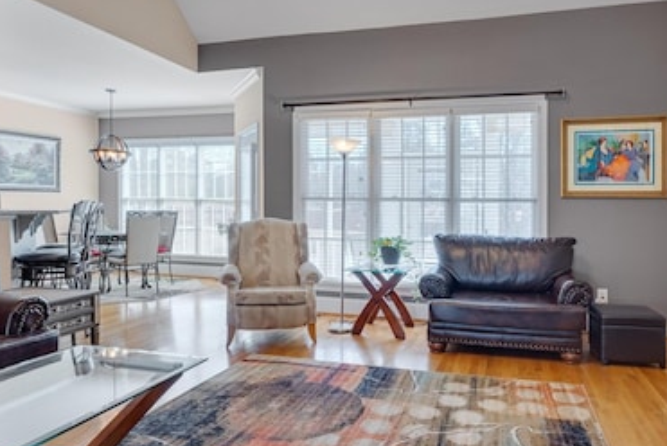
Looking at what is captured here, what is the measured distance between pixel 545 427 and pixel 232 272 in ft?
8.68

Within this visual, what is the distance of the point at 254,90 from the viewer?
600cm

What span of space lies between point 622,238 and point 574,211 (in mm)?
486

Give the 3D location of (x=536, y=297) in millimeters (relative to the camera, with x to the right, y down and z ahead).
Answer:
(1718, 625, 4102)

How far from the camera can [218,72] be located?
19.5ft

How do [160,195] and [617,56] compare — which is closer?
[617,56]

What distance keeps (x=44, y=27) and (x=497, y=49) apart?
4075 millimetres

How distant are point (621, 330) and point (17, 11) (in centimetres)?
524

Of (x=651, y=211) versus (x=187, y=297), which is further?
(x=187, y=297)

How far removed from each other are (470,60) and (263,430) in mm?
3877

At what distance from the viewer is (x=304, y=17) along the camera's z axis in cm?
521

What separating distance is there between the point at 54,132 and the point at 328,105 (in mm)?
4915

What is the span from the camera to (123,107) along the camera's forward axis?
26.7 feet

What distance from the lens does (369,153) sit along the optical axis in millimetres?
5287

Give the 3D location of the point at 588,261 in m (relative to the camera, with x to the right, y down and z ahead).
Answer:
(2.41, 0.36, 4.54)

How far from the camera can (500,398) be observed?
2.96m

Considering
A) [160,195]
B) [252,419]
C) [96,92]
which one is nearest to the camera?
[252,419]

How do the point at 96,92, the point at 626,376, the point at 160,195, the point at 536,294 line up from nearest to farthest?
the point at 626,376, the point at 536,294, the point at 96,92, the point at 160,195

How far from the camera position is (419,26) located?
5.00 meters

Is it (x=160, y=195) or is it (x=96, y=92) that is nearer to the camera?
(x=96, y=92)

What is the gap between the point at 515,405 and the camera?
284 cm

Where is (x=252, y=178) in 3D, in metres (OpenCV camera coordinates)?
(-1.00, -0.56, 6.49)

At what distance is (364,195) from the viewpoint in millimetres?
5347
